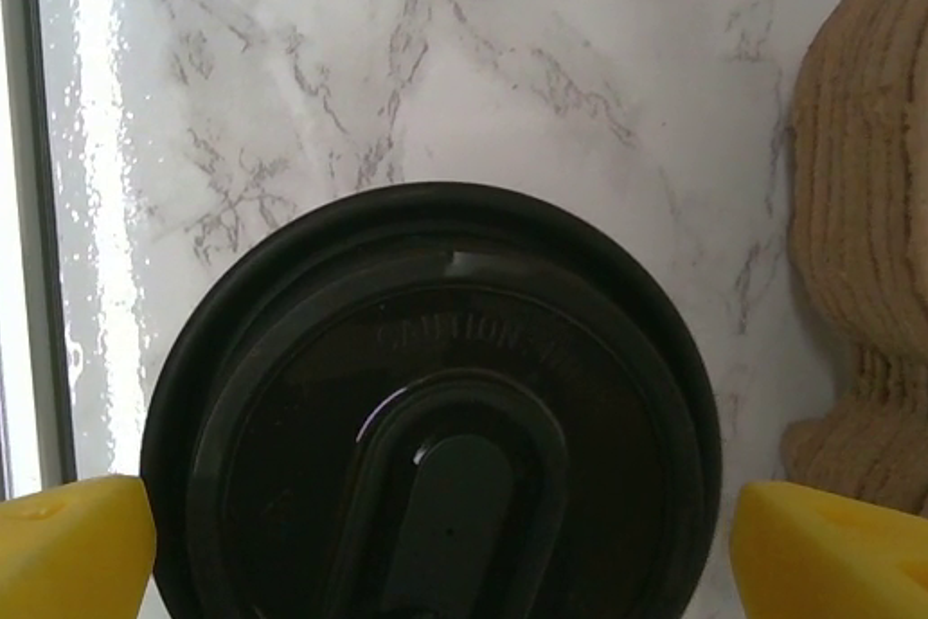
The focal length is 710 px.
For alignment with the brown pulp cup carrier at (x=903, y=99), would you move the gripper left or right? My answer: right.
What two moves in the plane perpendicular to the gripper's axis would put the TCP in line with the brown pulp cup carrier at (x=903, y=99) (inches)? The gripper should go 3.8 inches to the right and 1.3 inches up.
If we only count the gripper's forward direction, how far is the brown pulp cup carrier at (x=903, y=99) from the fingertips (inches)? Still 3.1 inches.
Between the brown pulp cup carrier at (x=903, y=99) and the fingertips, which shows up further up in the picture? In the picture, the brown pulp cup carrier at (x=903, y=99) appears further up.
